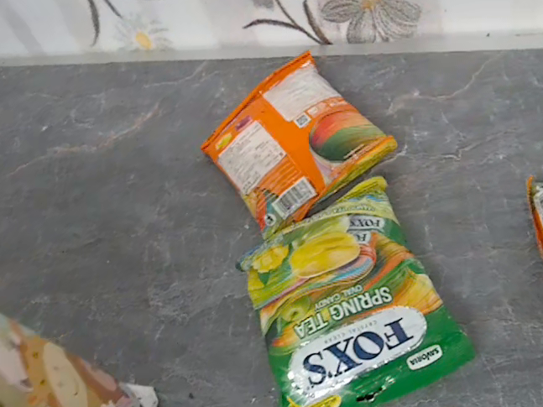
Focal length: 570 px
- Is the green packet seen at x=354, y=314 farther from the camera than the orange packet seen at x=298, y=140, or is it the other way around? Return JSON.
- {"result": "orange packet"}
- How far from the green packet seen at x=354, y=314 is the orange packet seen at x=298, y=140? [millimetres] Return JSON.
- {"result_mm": 165}
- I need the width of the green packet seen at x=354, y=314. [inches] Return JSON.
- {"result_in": 4.8}
